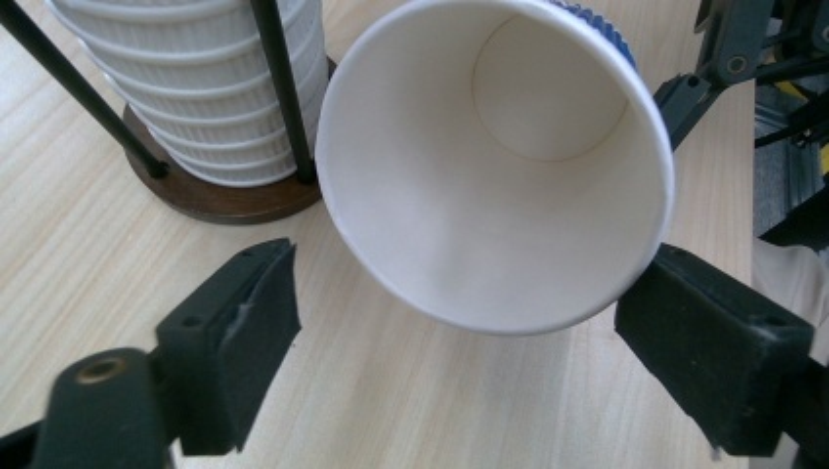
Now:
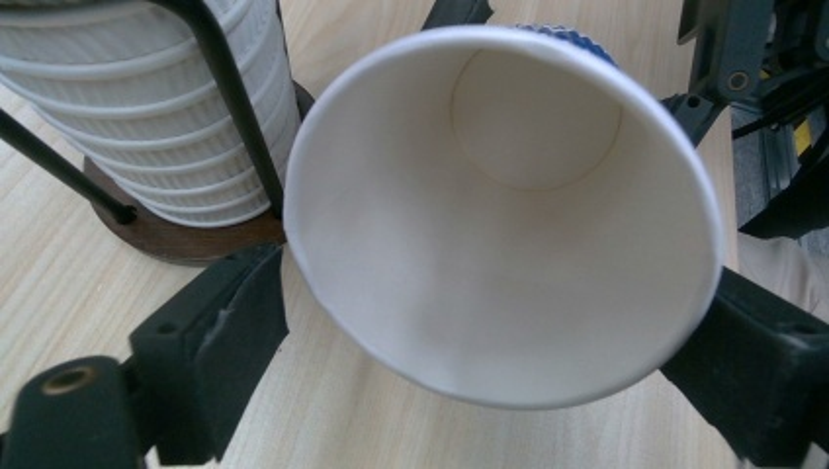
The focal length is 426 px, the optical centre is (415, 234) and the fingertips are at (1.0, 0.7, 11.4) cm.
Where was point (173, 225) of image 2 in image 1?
[202, 182]
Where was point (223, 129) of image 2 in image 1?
[261, 85]
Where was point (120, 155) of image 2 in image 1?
[161, 102]
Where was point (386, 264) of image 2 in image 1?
[407, 219]
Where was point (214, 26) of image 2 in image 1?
out of view
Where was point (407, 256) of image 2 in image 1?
[428, 215]
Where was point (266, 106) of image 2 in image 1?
[302, 68]
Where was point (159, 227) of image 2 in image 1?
[189, 183]
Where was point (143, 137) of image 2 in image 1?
[186, 86]
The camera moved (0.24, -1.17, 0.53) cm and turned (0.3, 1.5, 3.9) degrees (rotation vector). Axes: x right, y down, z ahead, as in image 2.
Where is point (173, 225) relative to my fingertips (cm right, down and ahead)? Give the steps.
Match in image 1: (202, 182)
Lens distortion: small
With the camera's turn undone = (202, 182) rotated by (-0.3, -1.5, -3.9) degrees = (185, 199)
Shift in y = 199 - 225 = -26 px
Pixels from centre = 199 - 234 = -35 px
Depth = (focal length * move down - pixels from centre * move ahead) / shift = (426 * (-1.17) - (-35) * 0.53) / (-26) = (-498.42 - (-18.55)) / (-26) = -479.87 / (-26) = 18.5 cm
Right of the camera = (x - centre x) * depth / focal length = (173 - 415) * 18.5 / 426 = -10.5 cm
Down from the camera = (y - centre y) * depth / focal length = (225 - 234) * 18.5 / 426 = -0.4 cm
Offset = (right, down, depth) - fingertips = (-10.5, -0.4, 18.5) - (1.0, 0.7, 11.4) = (-11.5, -1.1, 7.1) cm
Between the fingers? no
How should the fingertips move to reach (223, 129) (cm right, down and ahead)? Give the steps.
Match in image 1: (261, 85)
Lens distortion: small
With the camera's turn undone = (261, 85) rotated by (-0.3, -1.5, -3.9) degrees = (239, 97)
Shift in y = 97 - 129 = -32 px
Pixels from centre = 97 - 234 = -137 px
Depth = (focal length * move down - pixels from centre * move ahead) / shift = (426 * (-1.17) - (-137) * 0.53) / (-32) = (-498.42 - (-72.61)) / (-32) = -425.81 / (-32) = 13.3 cm
Right of the camera = (x - centre x) * depth / focal length = (223 - 415) * 13.3 / 426 = -6.0 cm
Down from the camera = (y - centre y) * depth / focal length = (129 - 234) * 13.3 / 426 = -3.3 cm
Offset = (right, down, depth) - fingertips = (-6.0, -3.3, 13.3) - (1.0, 0.7, 11.4) = (-7.0, -4.0, 1.9) cm
Between the fingers? no
